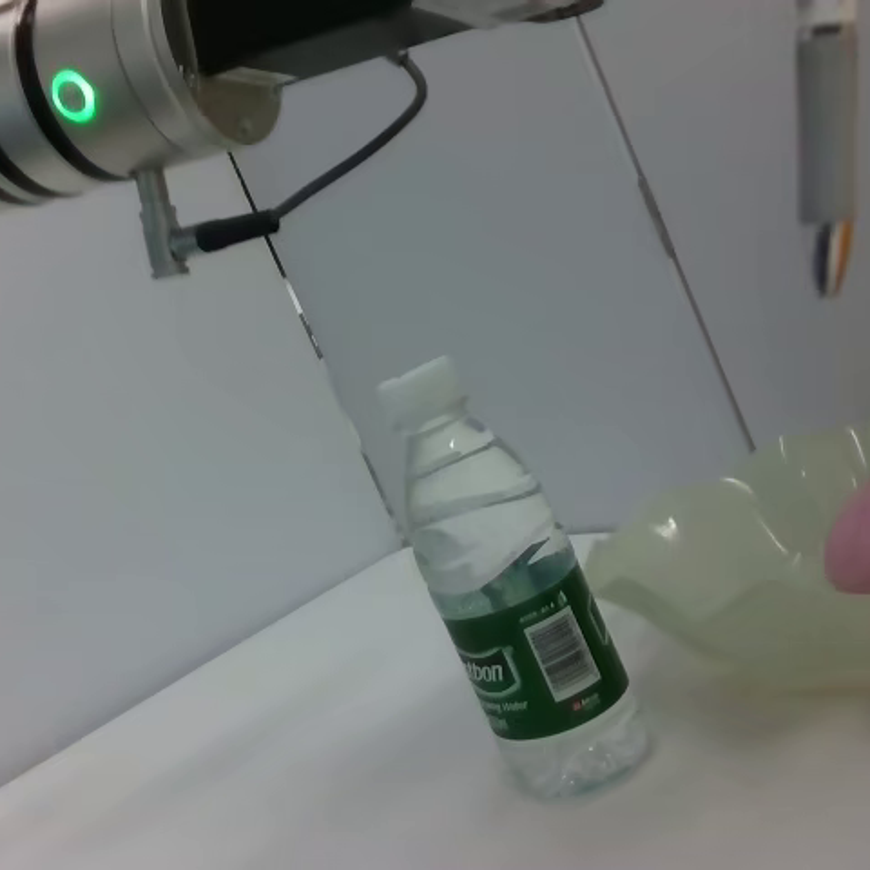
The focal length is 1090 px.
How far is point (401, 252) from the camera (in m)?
0.806
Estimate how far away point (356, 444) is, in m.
0.966
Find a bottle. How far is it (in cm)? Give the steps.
Pixel: (497, 560)
Opposite edges: (413, 372), (597, 786)
Size in the image = √((597 − 413)² + (786 − 372)²) = 453 px
Actual size ≈ 17.4 cm
Distance = focal length × actual size / size in the image = 1090 × 17.4 / 453 = 41.9 cm
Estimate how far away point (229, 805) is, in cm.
57.5
